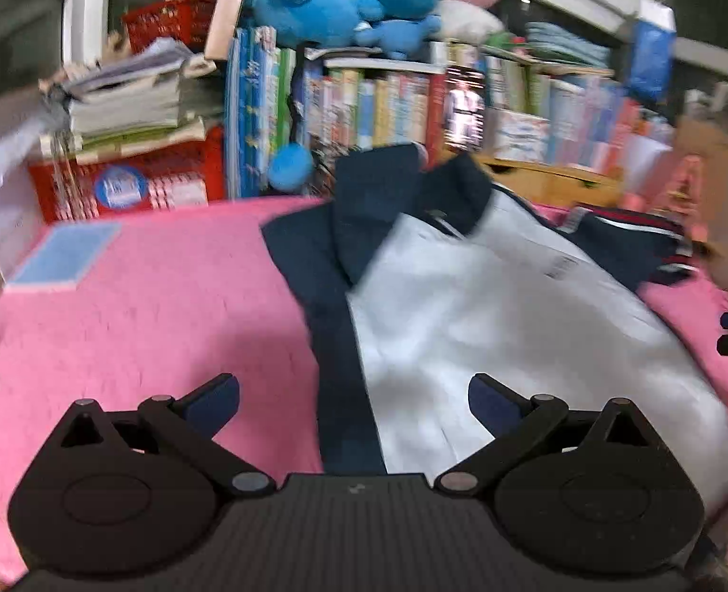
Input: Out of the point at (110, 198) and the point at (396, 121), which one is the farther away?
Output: the point at (396, 121)
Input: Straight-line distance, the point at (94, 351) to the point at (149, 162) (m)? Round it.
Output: about 0.32 meters
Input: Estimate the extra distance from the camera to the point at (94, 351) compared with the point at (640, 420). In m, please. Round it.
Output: about 0.19 meters
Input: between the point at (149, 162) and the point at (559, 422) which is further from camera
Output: the point at (149, 162)
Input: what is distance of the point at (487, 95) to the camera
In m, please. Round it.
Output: about 0.58 meters
